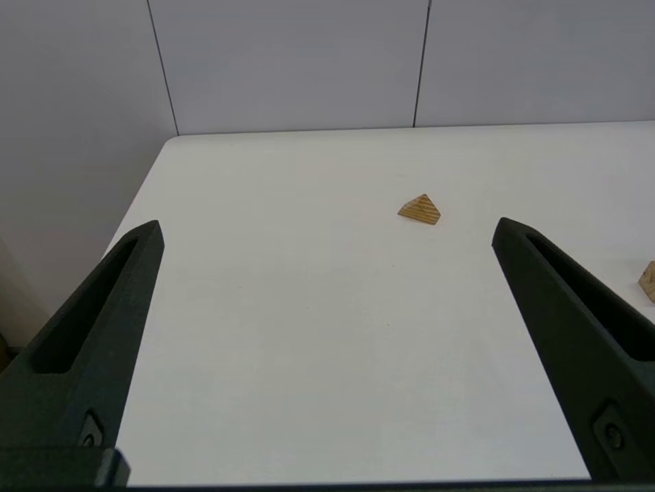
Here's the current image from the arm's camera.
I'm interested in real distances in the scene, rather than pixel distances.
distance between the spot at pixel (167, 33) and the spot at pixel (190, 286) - 15.6 inches
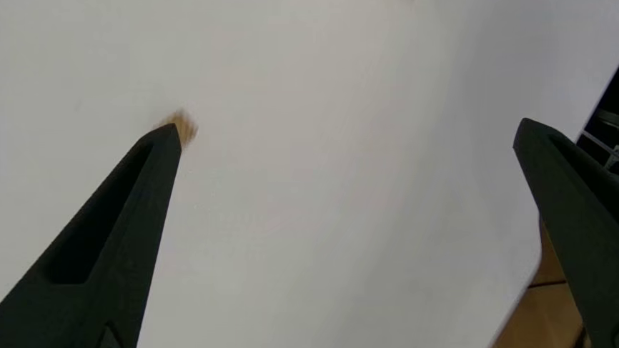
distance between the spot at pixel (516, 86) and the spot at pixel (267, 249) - 10.3 inches
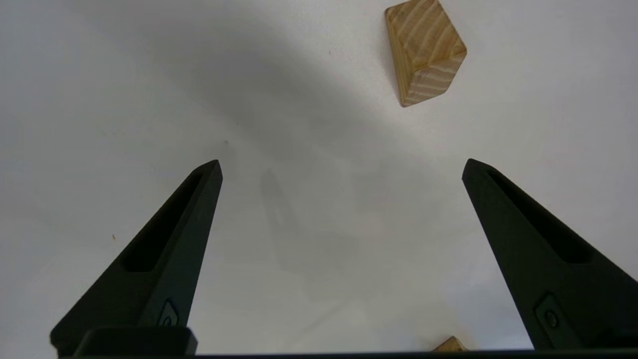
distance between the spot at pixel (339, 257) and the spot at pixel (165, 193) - 4.4 inches
